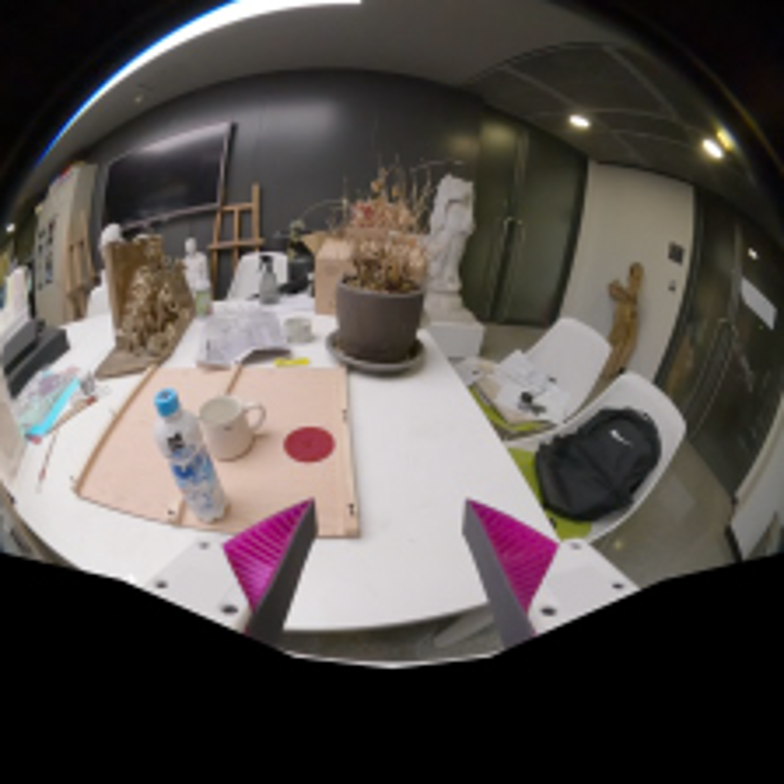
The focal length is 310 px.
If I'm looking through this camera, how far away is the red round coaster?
About 519 millimetres
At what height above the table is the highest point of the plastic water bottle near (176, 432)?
About 202 millimetres
